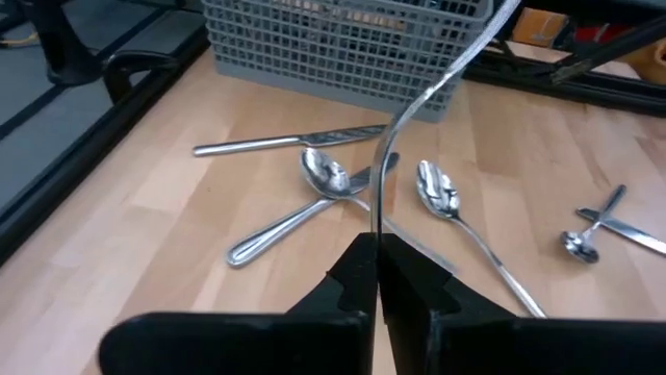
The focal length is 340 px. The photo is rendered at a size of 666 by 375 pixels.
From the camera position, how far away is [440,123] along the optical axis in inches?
16.94

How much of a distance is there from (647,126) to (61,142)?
1.939 metres

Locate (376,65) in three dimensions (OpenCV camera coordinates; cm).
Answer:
(4.7, -14.7, 39.3)

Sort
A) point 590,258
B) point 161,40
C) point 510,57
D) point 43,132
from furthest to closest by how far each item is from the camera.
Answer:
1. point 161,40
2. point 43,132
3. point 510,57
4. point 590,258

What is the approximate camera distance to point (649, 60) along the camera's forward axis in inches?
41.16

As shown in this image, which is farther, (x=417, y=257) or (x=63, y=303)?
(x=63, y=303)

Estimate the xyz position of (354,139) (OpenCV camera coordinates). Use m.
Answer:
(0.021, -0.060, 0.388)

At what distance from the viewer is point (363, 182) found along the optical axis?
345 mm

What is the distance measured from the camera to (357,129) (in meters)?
0.398

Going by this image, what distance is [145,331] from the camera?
0.115 ft

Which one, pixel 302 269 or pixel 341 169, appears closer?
pixel 302 269

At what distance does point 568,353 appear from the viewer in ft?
0.113

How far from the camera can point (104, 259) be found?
0.863ft

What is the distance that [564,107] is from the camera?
0.491 m

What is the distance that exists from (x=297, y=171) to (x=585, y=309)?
0.285 metres

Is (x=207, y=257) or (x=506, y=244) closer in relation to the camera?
(x=207, y=257)

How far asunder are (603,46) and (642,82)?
0.478 ft

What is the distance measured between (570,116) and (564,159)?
0.367 ft

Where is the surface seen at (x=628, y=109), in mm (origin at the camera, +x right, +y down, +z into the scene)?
(440, -122, 502)

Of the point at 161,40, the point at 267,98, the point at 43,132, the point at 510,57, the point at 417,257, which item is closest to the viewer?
the point at 417,257

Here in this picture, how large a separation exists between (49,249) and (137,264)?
0.071 metres

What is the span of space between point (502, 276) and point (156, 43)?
95.48 inches

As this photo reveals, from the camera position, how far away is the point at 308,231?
30.2 centimetres
